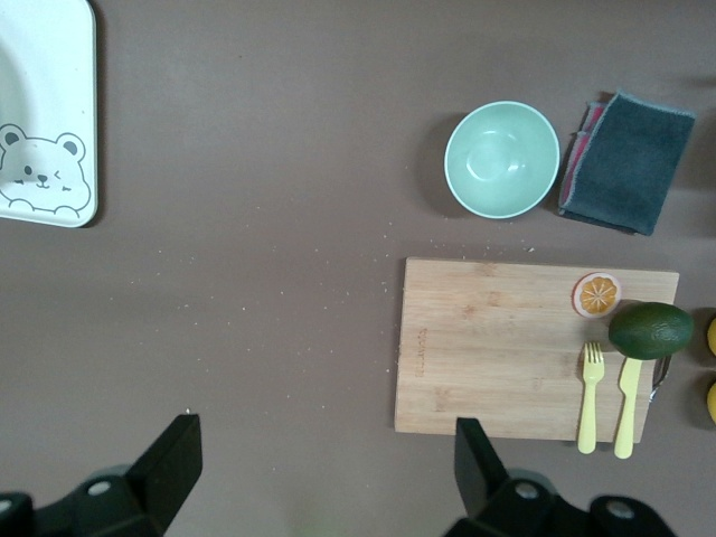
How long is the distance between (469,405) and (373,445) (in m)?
0.145

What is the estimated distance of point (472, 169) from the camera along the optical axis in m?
0.491

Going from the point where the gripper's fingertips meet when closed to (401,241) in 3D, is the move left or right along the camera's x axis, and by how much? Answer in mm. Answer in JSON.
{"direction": "right", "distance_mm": 61}

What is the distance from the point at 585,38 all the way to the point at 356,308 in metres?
0.401

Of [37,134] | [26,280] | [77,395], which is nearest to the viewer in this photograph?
[37,134]

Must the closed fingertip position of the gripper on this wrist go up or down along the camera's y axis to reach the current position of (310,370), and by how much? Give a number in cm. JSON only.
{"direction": "down", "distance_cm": 7.3}

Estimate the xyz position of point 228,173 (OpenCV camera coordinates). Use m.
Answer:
(-0.157, -0.115, 0.516)

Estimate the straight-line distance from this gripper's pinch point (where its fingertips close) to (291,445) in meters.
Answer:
0.485

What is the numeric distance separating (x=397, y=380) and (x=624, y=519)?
1.565 ft

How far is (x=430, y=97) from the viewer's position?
1.600 ft

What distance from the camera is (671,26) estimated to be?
46.3 centimetres

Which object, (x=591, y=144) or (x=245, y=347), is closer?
(x=591, y=144)

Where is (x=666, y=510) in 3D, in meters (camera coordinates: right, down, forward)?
(0.433, 0.340, 0.607)

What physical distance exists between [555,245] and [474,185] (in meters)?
0.129

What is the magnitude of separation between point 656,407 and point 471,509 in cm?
58.6

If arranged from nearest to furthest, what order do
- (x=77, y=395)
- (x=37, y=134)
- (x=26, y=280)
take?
(x=37, y=134) < (x=26, y=280) < (x=77, y=395)

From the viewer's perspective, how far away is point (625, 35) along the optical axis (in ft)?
1.529

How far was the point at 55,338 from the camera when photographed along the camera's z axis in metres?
0.576

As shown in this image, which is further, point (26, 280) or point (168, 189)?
point (26, 280)

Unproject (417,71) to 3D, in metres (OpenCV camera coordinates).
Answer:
(0.064, -0.223, 0.481)

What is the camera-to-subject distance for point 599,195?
488 mm

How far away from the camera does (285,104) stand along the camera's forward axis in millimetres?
495

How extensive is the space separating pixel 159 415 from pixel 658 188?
695 millimetres

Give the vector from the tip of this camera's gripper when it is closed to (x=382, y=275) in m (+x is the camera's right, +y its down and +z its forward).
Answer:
(0.038, -0.053, 0.376)

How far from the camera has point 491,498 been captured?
107 millimetres

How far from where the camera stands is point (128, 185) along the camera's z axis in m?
0.523
